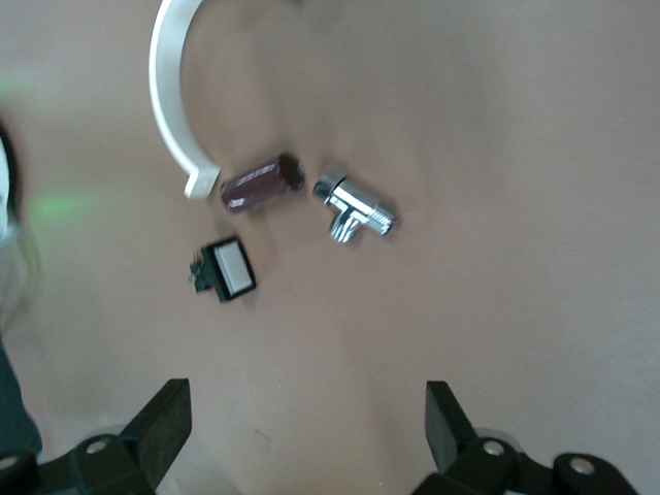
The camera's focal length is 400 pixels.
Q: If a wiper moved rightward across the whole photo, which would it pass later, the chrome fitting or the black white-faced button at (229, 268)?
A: The chrome fitting
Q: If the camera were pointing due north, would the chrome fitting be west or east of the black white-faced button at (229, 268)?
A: East
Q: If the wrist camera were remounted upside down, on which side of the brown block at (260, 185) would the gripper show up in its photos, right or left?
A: Left
